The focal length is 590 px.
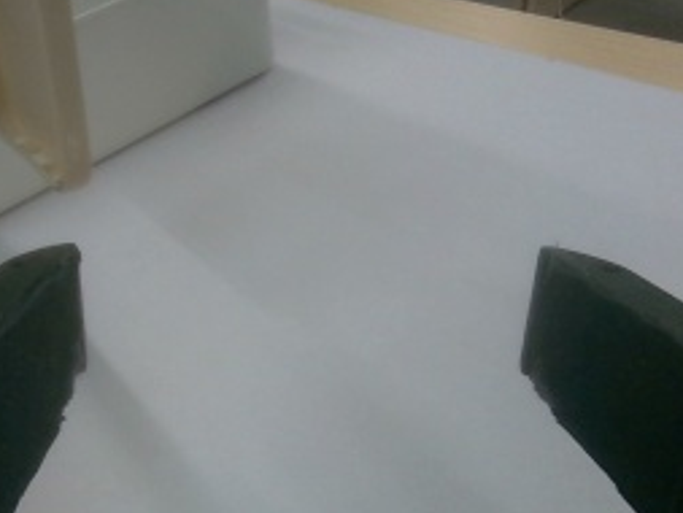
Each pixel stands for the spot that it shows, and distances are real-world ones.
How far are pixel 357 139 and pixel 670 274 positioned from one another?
17.6 centimetres

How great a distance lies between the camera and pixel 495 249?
288 millimetres

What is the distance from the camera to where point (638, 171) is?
1.045 feet

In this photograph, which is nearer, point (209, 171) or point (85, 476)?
point (85, 476)

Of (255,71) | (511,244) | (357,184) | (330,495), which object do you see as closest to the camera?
(330,495)

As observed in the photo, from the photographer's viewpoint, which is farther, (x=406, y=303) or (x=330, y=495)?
(x=406, y=303)

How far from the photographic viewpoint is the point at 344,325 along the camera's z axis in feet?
0.864

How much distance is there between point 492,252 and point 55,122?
7.83 inches

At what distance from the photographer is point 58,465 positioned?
0.223m

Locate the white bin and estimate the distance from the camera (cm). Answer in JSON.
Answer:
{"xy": [125, 36], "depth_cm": 33.8}

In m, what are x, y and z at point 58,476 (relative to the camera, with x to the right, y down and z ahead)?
(-0.112, 0.087, 0.220)

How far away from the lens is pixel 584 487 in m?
0.209

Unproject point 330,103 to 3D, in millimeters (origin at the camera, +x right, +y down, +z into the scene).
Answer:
(-8, -102, 393)

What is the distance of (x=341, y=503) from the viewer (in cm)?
20.9

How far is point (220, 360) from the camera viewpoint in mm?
254

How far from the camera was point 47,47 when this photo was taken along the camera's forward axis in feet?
0.581

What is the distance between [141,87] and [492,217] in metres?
0.228

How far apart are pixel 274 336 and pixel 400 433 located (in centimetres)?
6.9
